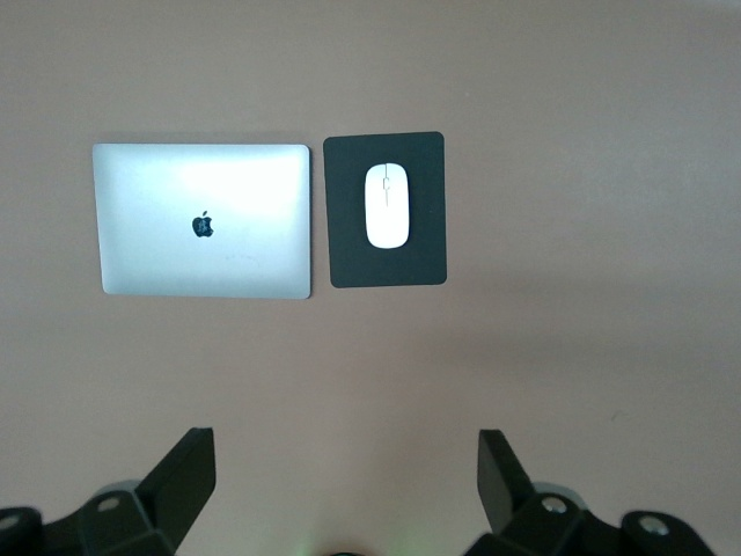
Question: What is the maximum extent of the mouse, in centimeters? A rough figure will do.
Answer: 11

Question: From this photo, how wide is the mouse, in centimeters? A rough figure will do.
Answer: 6

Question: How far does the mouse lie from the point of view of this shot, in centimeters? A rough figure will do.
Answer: 61

